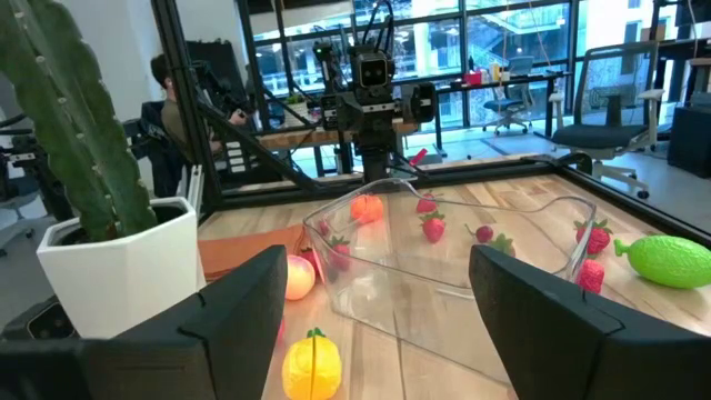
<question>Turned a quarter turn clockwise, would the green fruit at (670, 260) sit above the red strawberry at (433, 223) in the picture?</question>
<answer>no</answer>
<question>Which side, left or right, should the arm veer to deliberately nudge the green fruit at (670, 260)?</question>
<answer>right</answer>
